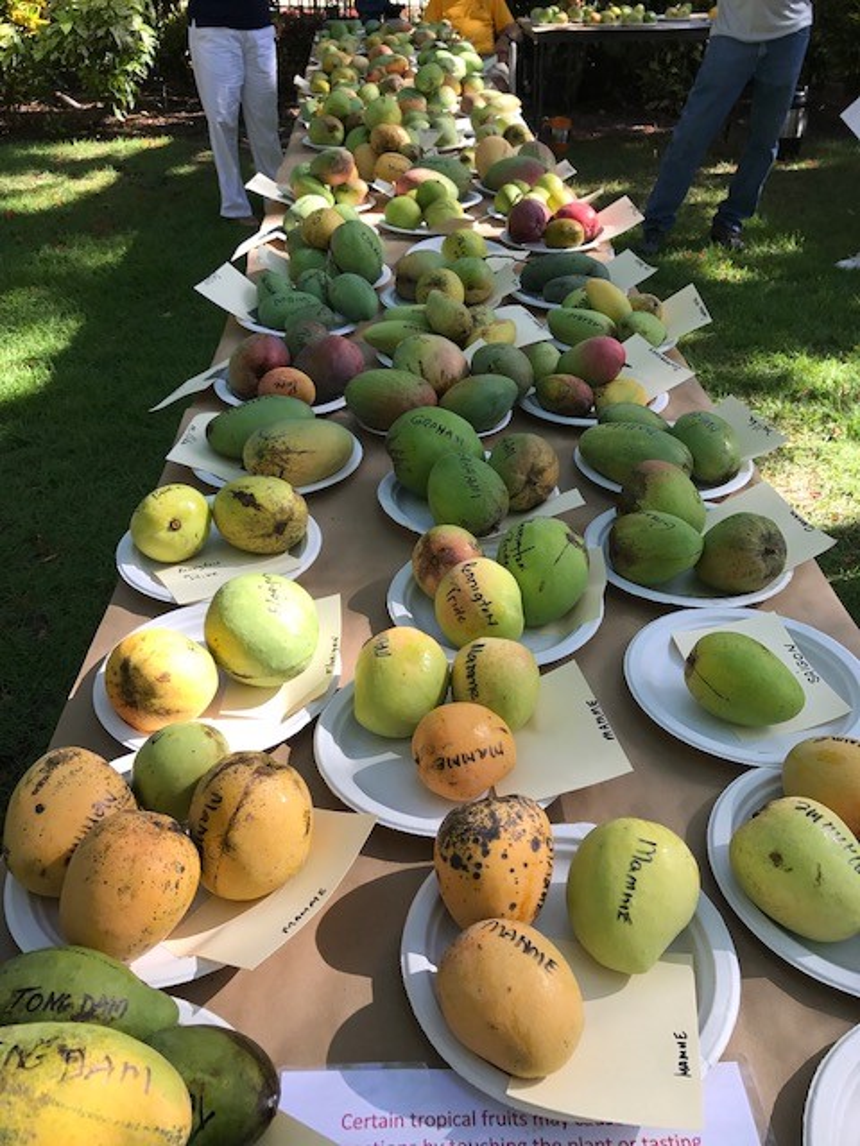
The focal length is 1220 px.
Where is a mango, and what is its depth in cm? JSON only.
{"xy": [511, 998], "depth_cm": 78.0}
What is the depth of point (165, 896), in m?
0.855
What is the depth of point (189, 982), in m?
0.882
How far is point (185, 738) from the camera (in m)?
0.967
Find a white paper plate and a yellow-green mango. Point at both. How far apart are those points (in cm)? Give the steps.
White paper plate: at (554, 924), depth ≈ 89.2 cm
Yellow-green mango: at (631, 892), depth ≈ 84.7 cm
Difference in the image plane ≈ 6.0 cm
Depth difference = 89.2 - 84.7 = 4.5 cm
Distance = √(difference in the image plane² + depth difference²) = √(6.0² + 4.5²) = 7.5 cm
